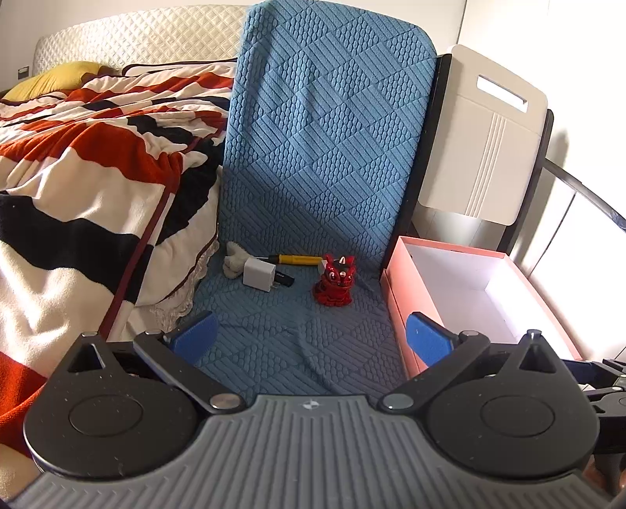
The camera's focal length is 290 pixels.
**Is the white eraser-like block at (259, 273) on the right-hand or left-hand side of the pink box at (461, 287) in this picture?**
Left.

**In the frame, is the red figurine to the right or to the left of the pink box at (461, 287)?**
Left.

**Direction check: does moving the pink box at (461, 287) to the blue quilted bed cover at (331, 91) mean going left or right in the image?**
Left.

**Fingers open to 0.04 m. Is the white eraser-like block at (259, 273) too wide for them? Reply YES or NO.**
YES.

